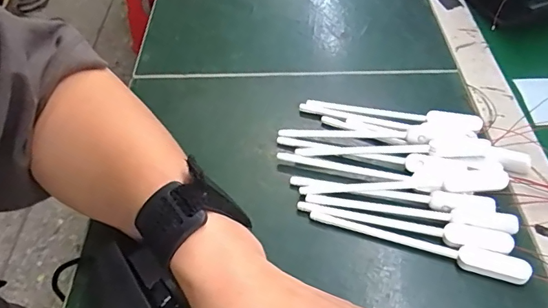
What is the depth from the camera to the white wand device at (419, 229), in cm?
30.8
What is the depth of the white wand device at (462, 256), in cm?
30.2
